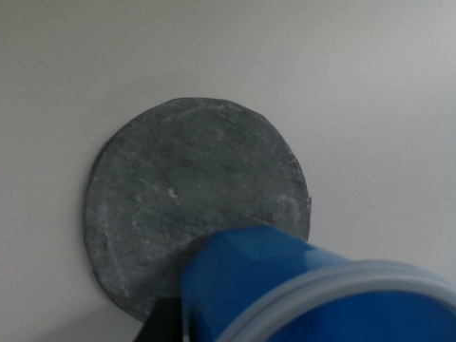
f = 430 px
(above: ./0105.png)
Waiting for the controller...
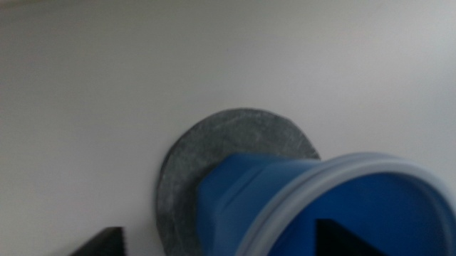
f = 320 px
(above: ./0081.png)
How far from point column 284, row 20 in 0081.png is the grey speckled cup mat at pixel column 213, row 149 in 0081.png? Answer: The distance is about 80 millimeters.
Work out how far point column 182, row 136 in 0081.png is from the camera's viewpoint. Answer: Roughly 159 millimeters from the viewpoint.
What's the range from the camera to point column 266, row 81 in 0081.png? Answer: It's roughly 172 millimeters from the lens.
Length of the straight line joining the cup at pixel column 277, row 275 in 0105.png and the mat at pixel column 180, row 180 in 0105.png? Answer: Around 46 millimeters, point to point.
